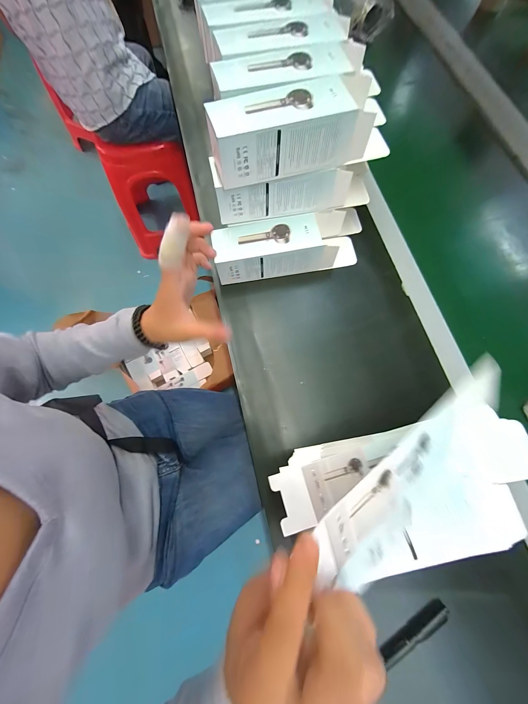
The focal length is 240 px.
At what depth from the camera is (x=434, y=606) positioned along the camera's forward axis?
11.16 inches

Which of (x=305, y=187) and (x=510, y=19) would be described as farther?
(x=510, y=19)

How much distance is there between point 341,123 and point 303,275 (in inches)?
7.40

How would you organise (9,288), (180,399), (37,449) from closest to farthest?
1. (37,449)
2. (180,399)
3. (9,288)

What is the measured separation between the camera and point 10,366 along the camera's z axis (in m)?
0.26

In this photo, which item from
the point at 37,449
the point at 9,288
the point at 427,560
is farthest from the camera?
the point at 9,288

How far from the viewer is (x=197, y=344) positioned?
3.466 feet

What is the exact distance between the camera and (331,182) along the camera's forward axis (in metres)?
0.34

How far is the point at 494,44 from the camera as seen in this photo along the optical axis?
71.5 cm

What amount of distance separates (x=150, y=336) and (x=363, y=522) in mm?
270

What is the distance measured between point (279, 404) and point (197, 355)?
770 mm

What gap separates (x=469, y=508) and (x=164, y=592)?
655mm

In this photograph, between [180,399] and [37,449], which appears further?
[180,399]

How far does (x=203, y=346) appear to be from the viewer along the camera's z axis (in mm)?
1063

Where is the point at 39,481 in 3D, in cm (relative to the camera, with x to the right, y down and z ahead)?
(-17.8, 10.3, 19.3)

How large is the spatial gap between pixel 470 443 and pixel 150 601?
0.71m

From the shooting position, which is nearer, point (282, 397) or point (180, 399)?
point (282, 397)

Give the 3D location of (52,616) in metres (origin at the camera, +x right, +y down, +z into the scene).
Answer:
(-0.150, 0.188, 0.172)

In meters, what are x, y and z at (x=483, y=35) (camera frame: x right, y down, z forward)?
(0.643, -0.928, 0.713)

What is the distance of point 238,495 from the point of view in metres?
0.40

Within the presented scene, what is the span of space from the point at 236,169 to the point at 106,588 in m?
0.46

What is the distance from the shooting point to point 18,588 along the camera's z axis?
0.16m

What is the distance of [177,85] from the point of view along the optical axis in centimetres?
55.3
